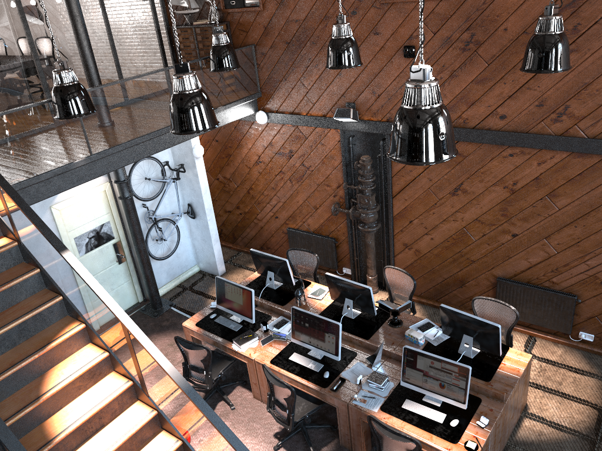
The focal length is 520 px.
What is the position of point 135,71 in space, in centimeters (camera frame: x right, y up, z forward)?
(-275, 255, 865)

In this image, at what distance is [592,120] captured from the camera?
577cm

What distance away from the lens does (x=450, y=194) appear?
7.19 metres

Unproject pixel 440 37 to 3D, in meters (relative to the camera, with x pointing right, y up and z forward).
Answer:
(1.71, 2.29, 6.37)

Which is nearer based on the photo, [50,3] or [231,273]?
[50,3]

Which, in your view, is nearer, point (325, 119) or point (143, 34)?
point (325, 119)

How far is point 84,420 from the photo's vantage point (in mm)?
4336

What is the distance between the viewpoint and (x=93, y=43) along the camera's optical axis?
26.2 feet

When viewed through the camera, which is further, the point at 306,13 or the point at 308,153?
the point at 308,153

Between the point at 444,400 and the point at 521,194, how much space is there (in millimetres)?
2854

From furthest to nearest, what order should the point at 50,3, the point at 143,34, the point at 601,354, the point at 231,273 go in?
the point at 231,273 → the point at 143,34 → the point at 50,3 → the point at 601,354

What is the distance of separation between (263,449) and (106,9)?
22.2ft

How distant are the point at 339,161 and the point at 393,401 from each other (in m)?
3.86

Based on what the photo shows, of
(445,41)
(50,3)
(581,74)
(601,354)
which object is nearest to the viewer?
(581,74)

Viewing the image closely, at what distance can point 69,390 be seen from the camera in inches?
177

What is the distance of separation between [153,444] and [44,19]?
6.00 m

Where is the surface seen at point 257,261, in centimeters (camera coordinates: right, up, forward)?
(-65, -53, 774)

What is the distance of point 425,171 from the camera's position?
727 cm

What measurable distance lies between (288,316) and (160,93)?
3422 millimetres

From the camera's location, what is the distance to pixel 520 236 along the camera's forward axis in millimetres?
6846

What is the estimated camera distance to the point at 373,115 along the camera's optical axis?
7.38 meters

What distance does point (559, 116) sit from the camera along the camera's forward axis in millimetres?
5955

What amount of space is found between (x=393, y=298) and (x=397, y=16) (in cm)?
382
